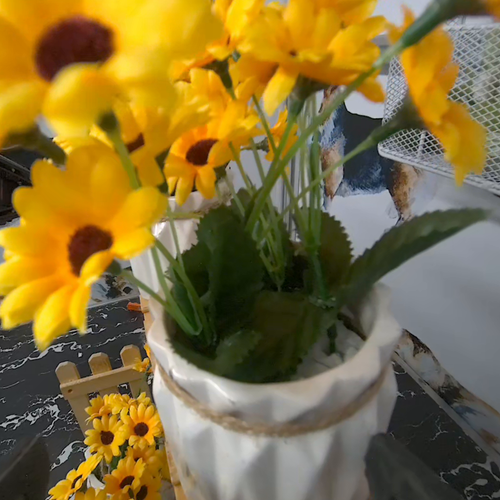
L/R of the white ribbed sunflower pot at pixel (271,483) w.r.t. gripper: Right
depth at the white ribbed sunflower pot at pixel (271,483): 97 mm
